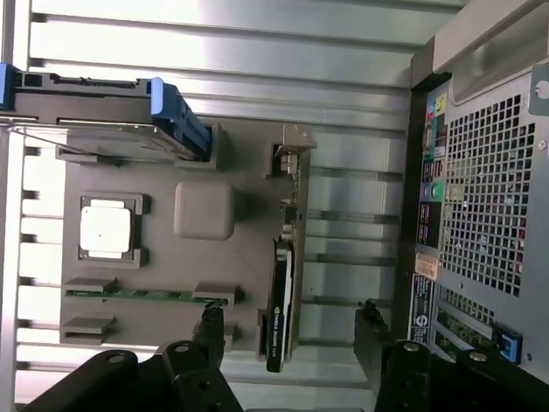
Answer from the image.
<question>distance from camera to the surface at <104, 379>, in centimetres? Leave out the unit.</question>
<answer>8.3</answer>
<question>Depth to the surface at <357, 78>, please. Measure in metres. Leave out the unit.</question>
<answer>0.317</answer>
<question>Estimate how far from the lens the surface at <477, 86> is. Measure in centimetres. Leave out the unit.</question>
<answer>23.7</answer>
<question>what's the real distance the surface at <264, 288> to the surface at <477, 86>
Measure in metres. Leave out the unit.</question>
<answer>0.231</answer>
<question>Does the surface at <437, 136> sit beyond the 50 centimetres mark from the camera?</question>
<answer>no</answer>
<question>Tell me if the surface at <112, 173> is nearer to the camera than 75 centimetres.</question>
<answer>yes</answer>
